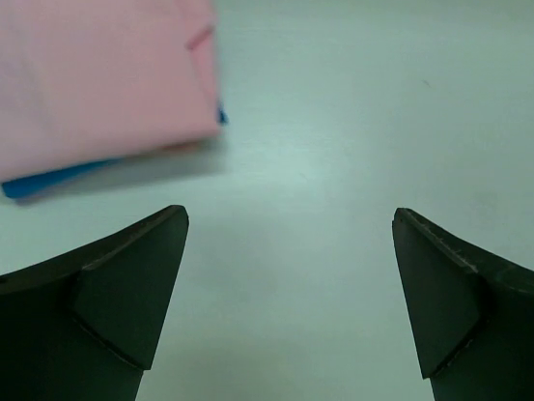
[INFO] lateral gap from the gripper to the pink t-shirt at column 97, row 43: Left by 0.16 m.
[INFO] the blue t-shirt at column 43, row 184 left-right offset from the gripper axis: Left by 0.24 m.
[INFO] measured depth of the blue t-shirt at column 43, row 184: 0.35 m.
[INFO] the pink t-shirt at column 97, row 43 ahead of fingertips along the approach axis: 0.19 m.
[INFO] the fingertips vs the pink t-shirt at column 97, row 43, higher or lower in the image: Lower.
